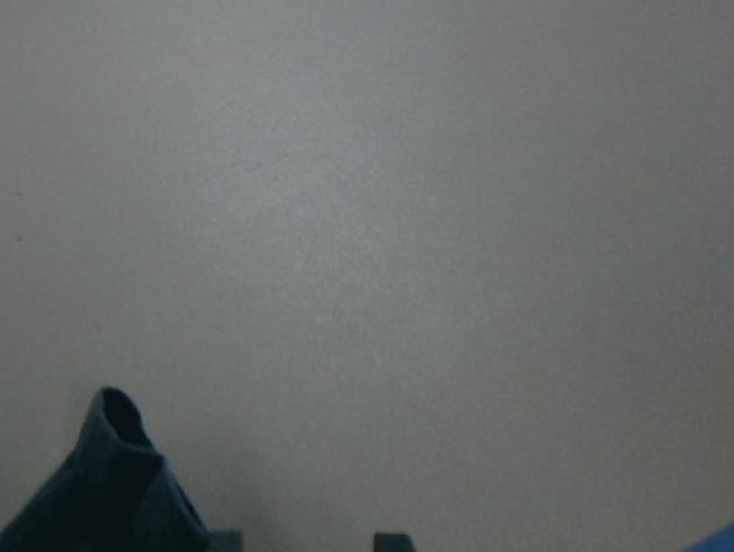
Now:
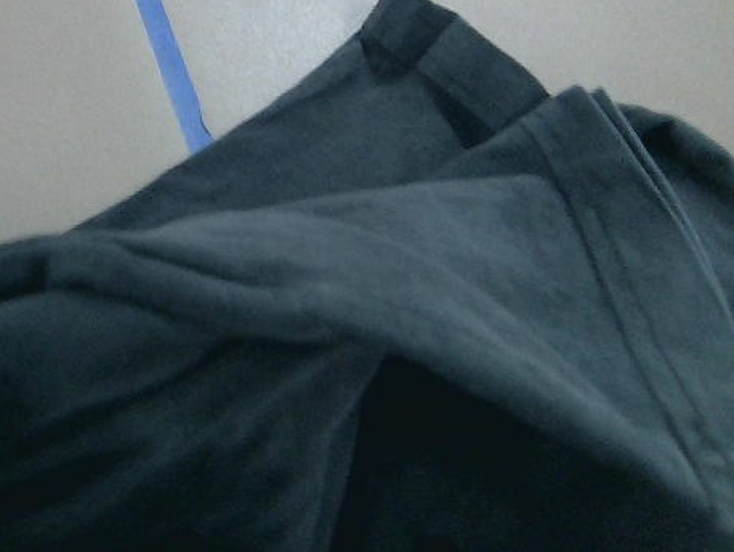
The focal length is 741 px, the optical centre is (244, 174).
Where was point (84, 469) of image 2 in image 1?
out of view
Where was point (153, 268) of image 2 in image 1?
out of view
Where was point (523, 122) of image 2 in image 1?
out of view
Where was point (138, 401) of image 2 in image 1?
out of view
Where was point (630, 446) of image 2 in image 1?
out of view
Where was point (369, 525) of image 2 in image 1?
out of view
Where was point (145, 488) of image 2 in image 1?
out of view
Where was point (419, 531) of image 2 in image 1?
out of view
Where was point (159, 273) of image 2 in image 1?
out of view
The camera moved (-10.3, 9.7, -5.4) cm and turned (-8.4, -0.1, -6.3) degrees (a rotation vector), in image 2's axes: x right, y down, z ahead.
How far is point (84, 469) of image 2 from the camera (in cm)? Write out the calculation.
Same point in image 1: out of view, so can't triangulate
Estimated depth ≈ 16.8 cm
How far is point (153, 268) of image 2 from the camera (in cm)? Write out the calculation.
Same point in image 1: out of view, so can't triangulate
Estimated depth ≈ 16.3 cm
